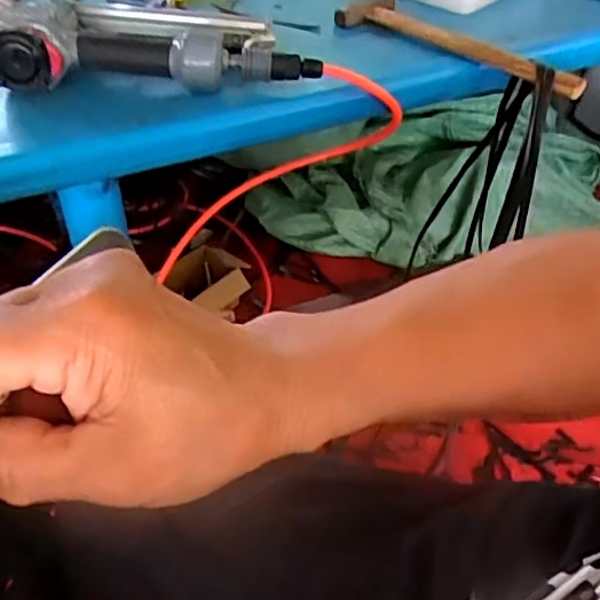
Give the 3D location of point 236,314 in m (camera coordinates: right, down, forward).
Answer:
(-0.103, 0.023, 1.075)

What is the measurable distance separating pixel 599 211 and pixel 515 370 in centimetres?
105.5

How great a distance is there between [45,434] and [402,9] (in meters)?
0.69

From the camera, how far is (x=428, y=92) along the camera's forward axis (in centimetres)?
68.8

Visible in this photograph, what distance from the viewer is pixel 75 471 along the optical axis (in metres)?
0.17

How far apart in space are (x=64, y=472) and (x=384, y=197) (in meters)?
1.00

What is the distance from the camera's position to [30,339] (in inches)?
6.60

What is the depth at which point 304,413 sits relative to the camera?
0.21 meters

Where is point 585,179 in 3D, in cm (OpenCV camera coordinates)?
(52.5, -22.2, 121.5)

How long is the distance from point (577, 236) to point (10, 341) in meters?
0.23

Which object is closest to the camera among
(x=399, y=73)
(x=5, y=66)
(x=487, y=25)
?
(x=5, y=66)

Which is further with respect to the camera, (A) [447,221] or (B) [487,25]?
(A) [447,221]

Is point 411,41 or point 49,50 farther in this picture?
point 411,41

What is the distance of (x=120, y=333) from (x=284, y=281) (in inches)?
40.78

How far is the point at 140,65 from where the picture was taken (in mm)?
575

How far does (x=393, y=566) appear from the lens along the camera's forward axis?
0.33m

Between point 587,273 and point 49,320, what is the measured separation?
0.20 m

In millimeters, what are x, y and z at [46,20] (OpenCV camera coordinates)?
(-219, -241, 560)

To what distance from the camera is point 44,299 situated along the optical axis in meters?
0.18

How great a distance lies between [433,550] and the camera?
336 mm

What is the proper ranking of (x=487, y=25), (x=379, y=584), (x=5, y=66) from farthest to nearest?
1. (x=487, y=25)
2. (x=5, y=66)
3. (x=379, y=584)

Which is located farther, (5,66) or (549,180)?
(549,180)

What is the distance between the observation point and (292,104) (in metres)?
0.60
